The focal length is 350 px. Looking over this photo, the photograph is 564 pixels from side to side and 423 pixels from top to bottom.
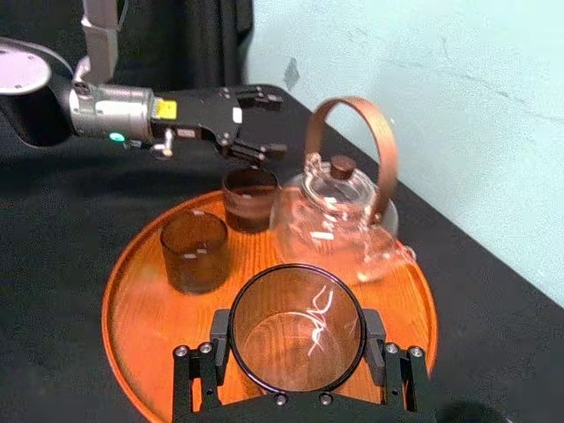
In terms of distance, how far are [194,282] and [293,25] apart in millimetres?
645

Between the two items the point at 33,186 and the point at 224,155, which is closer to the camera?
the point at 224,155

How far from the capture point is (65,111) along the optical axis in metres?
0.352

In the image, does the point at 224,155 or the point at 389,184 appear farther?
the point at 224,155

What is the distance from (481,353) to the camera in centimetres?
32.9

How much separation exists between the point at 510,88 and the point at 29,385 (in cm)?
54.8

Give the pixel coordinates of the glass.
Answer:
(297, 329)

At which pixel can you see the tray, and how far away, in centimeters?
(142,308), 34.0 centimeters

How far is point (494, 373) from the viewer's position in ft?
1.032

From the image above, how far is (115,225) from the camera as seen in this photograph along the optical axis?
0.437 meters

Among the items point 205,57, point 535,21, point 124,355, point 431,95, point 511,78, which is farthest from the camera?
point 205,57

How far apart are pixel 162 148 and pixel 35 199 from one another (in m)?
0.234

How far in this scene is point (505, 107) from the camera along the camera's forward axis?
39.2cm

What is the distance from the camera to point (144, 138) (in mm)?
386

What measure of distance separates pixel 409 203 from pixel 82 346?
17.45 inches

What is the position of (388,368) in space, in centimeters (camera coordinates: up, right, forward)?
(-6.5, 4.5, 14.8)

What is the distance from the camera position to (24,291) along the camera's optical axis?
351 millimetres

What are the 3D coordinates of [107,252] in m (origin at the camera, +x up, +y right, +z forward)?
(-0.041, -0.206, 0.401)

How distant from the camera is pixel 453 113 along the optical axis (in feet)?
1.488
